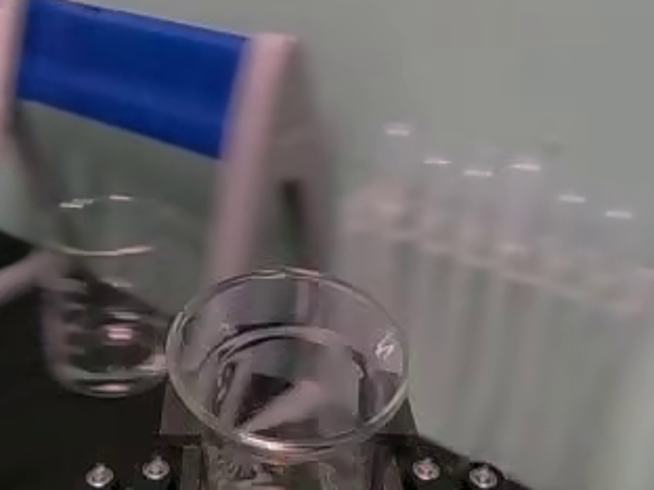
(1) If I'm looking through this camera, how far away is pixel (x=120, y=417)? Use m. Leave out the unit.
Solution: 0.561
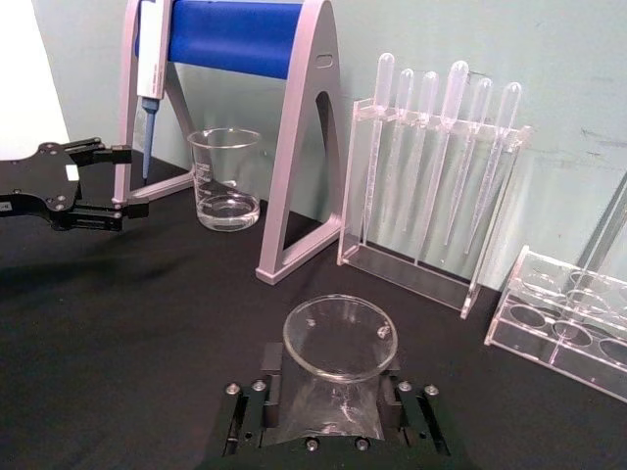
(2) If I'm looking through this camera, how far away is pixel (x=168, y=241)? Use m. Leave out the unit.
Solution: 0.482
